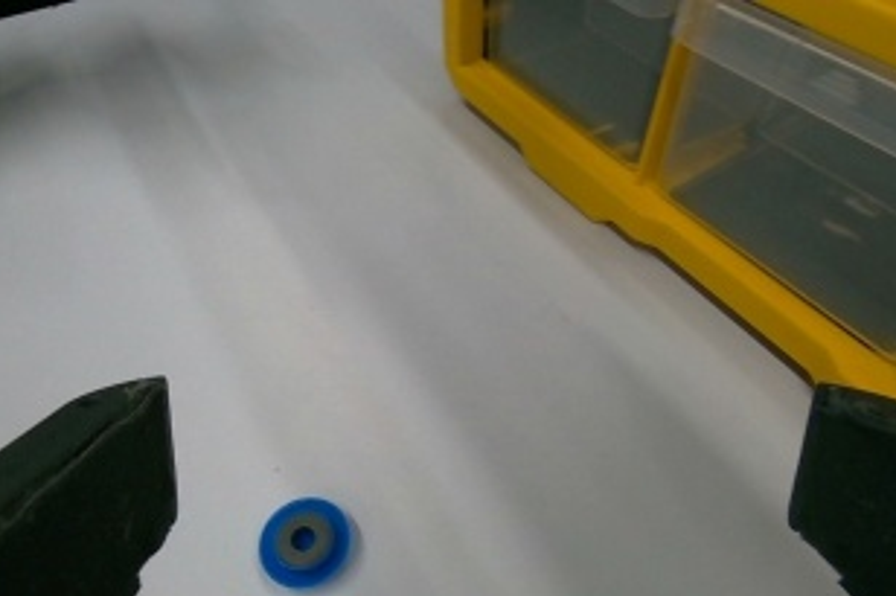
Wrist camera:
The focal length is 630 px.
The distance between the lens and the blue disc is 20.6 centimetres.
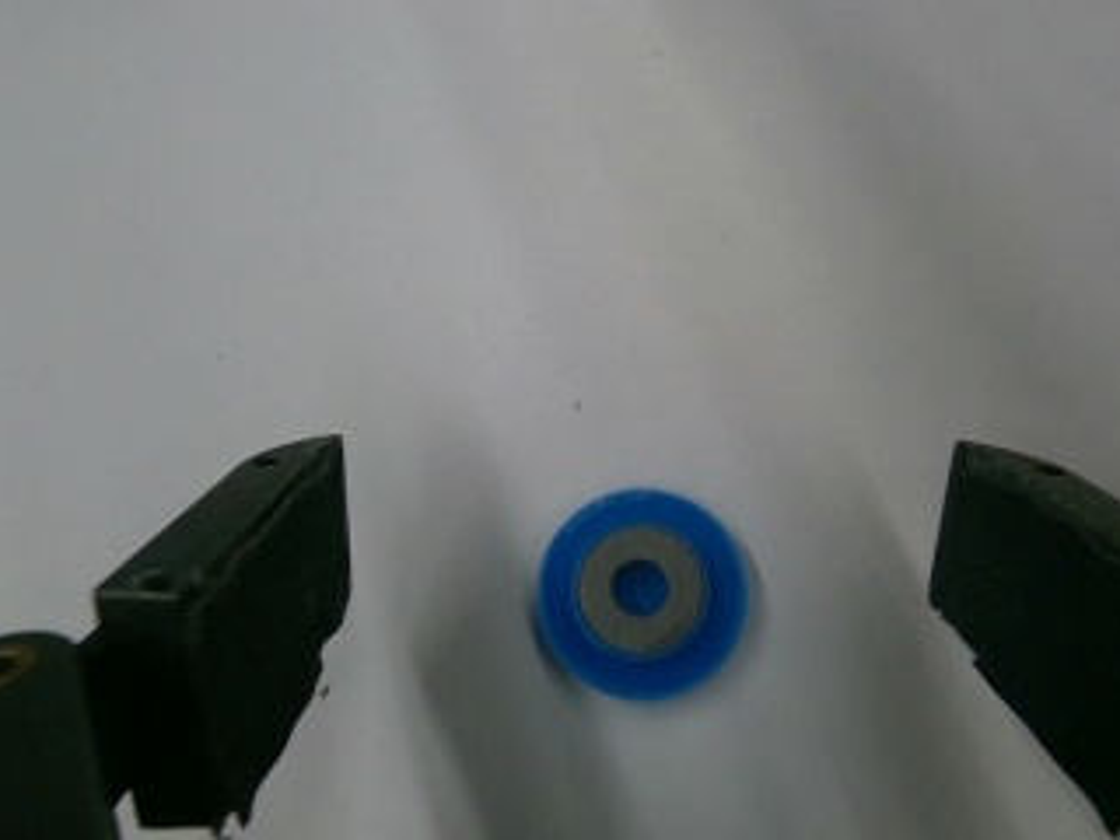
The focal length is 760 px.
The distance between the lens and the blue disc is 10.8 centimetres.
